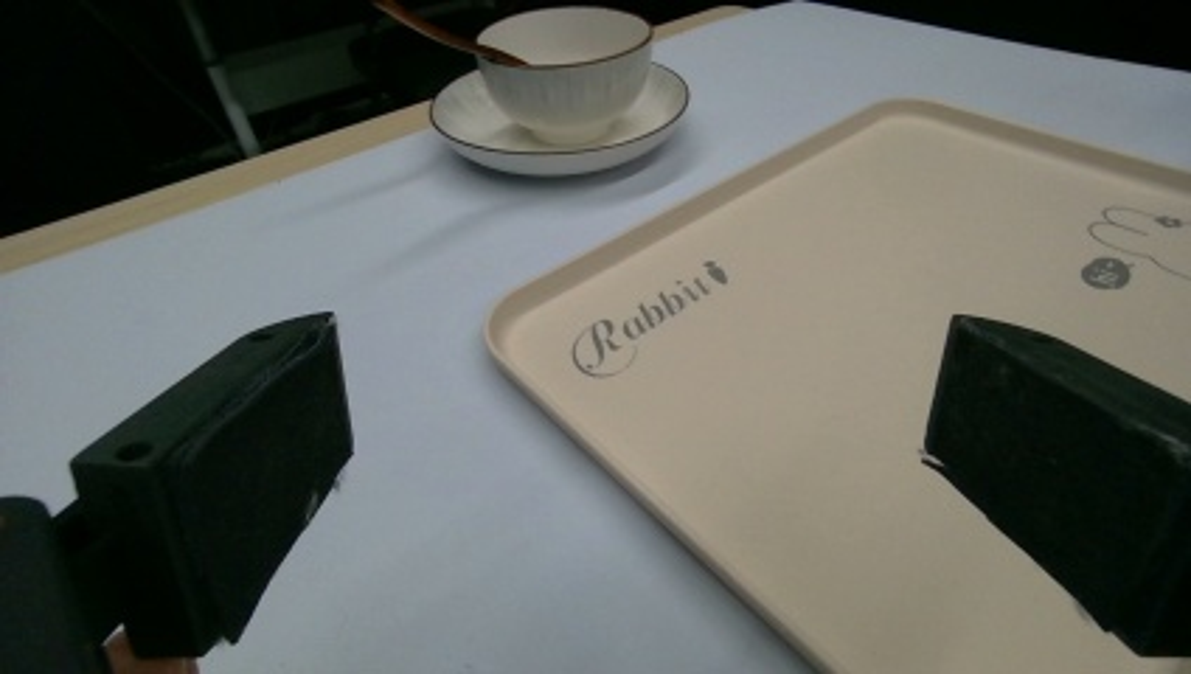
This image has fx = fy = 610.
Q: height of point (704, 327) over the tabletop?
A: around 0.000 m
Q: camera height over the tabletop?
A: around 0.194 m
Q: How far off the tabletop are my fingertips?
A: around 0.116 m
